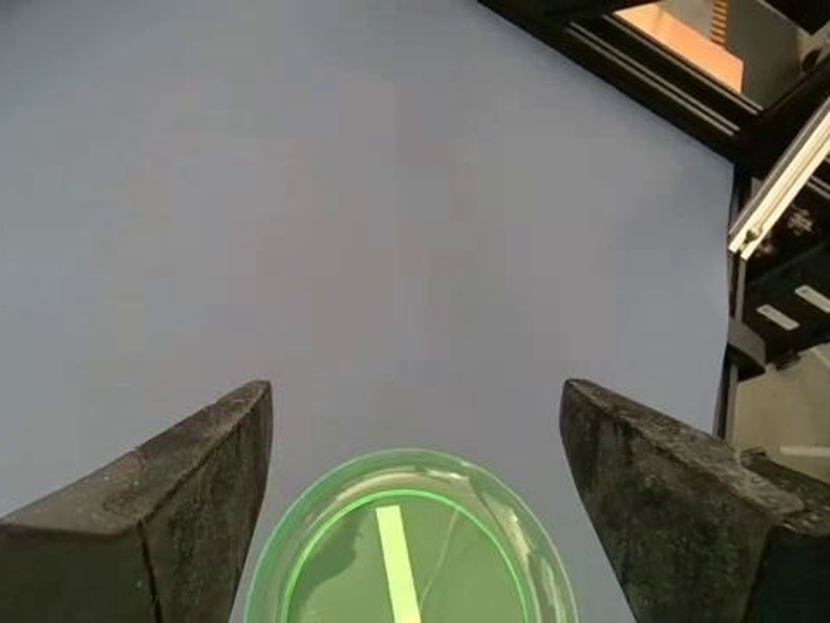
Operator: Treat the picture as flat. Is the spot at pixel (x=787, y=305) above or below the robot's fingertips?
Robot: Above.
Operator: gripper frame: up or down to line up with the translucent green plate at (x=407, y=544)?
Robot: Down.
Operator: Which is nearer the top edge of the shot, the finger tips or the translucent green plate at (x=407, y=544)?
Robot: The finger tips.
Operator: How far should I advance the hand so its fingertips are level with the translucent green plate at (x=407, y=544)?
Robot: 11.6 centimetres.
